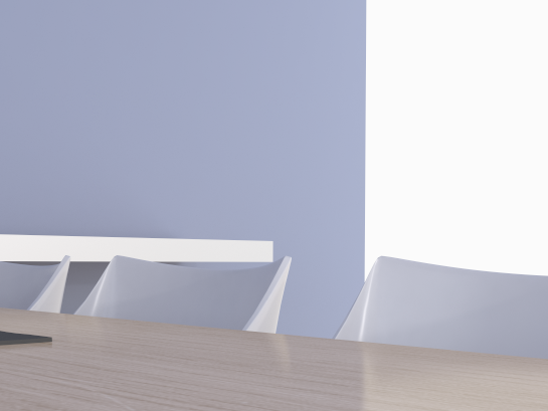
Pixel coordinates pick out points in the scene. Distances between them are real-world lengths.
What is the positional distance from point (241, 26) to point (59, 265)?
1.76 m

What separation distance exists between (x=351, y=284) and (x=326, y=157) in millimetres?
513

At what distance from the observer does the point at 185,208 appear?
3006mm

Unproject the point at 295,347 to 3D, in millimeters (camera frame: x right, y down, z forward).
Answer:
(17, 112, 702)

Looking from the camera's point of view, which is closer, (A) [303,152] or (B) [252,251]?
(B) [252,251]

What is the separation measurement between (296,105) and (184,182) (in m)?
0.59

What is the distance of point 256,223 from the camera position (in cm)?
320

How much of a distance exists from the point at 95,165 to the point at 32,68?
12.9 inches

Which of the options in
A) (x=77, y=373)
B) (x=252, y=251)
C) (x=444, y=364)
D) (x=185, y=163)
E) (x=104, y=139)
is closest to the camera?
(x=77, y=373)

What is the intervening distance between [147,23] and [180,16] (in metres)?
0.13

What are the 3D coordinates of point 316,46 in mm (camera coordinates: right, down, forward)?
(163, -599, 3430)

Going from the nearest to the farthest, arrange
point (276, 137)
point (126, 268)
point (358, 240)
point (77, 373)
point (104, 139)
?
point (77, 373), point (126, 268), point (104, 139), point (276, 137), point (358, 240)

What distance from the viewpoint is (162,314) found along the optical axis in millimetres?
1437

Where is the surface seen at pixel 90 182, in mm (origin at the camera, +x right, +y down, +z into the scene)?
(-552, -67, 2783)

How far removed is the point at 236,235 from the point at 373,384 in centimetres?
266

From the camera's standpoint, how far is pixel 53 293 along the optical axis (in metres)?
1.60

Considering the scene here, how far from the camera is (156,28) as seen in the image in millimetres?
2965

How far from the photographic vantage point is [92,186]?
278cm

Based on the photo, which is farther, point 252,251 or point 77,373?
point 252,251

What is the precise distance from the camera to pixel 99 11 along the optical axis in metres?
2.83

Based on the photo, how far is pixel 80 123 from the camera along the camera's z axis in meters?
2.77

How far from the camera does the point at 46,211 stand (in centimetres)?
268
